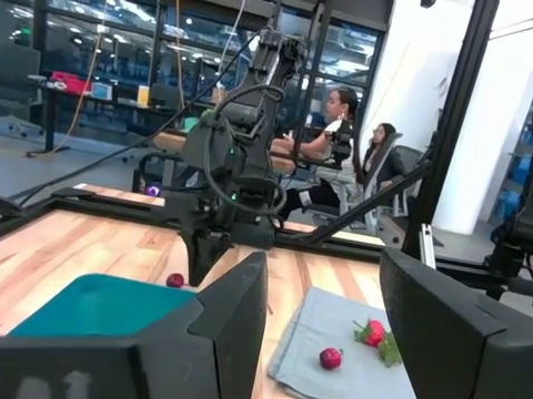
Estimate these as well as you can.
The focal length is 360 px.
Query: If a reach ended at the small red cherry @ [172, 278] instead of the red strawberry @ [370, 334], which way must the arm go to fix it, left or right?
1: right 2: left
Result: 1
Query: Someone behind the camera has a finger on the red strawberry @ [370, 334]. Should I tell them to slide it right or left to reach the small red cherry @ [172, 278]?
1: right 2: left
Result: 2
